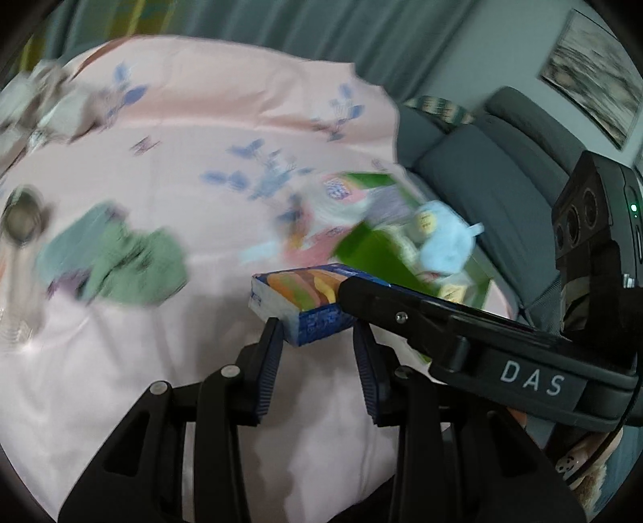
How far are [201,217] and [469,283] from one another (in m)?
0.43

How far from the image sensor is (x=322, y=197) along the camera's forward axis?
0.22 m

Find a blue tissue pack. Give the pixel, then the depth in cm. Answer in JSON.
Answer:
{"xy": [297, 297], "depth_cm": 11.6}

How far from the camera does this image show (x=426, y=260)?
27.8 centimetres

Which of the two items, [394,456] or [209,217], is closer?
[394,456]

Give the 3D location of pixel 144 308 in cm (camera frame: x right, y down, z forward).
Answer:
(-16.0, 4.1, 17.8)

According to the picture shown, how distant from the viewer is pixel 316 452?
161mm

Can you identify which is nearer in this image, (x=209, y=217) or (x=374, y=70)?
(x=209, y=217)

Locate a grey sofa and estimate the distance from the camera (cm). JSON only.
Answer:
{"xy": [482, 169], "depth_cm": 70.6}

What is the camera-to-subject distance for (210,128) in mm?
432

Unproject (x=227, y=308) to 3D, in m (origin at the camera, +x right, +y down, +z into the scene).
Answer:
(-0.089, 0.043, 0.217)

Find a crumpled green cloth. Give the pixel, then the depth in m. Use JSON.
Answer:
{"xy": [120, 262], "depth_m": 0.154}

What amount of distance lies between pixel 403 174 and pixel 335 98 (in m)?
0.33

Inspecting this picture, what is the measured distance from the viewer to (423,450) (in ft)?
0.14

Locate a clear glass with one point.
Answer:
[20,257]

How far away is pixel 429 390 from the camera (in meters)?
0.06

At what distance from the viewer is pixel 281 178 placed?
15.63 inches

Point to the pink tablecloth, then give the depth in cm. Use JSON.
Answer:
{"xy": [181, 169], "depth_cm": 31.2}

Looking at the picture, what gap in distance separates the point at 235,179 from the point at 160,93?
318 millimetres

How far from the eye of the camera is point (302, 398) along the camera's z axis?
0.628 ft

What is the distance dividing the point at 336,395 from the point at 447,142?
3.198 ft

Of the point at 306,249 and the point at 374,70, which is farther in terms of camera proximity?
the point at 374,70
